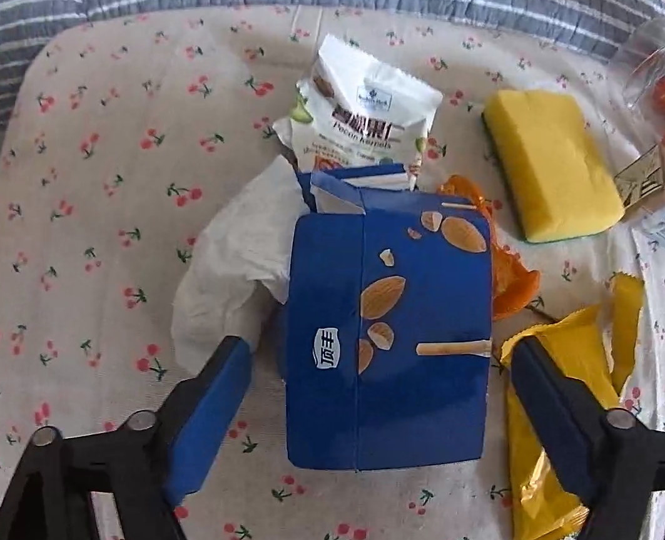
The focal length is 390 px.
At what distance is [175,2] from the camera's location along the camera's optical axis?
222 mm

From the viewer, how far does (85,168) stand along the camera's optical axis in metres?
0.183

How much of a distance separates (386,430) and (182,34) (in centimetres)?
25.5

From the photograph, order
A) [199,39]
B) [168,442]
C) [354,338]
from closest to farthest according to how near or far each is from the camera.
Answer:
[168,442] < [354,338] < [199,39]

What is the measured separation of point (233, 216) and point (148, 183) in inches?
2.83

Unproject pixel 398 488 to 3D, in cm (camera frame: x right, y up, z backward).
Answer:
(2.6, -9.8, -15.1)

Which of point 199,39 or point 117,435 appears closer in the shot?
point 117,435

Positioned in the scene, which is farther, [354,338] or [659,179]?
[659,179]

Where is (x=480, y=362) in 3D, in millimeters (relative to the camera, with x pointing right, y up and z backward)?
(41, -27, -101)

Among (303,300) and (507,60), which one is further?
(507,60)

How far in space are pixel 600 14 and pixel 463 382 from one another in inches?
13.03

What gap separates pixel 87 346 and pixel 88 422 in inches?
1.44

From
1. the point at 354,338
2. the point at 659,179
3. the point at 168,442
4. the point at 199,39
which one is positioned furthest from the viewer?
the point at 199,39

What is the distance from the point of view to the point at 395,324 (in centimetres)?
10.0

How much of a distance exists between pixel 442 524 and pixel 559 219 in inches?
6.22

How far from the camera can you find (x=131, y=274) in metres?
0.169

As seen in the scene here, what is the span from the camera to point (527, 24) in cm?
23.1

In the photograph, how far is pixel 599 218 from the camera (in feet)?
0.546

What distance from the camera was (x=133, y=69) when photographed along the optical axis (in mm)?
200

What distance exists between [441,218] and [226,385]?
75 mm

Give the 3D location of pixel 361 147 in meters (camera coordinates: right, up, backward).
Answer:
(0.015, 0.063, -0.193)

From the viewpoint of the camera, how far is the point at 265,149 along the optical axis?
19.1cm

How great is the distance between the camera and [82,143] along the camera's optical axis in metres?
0.187
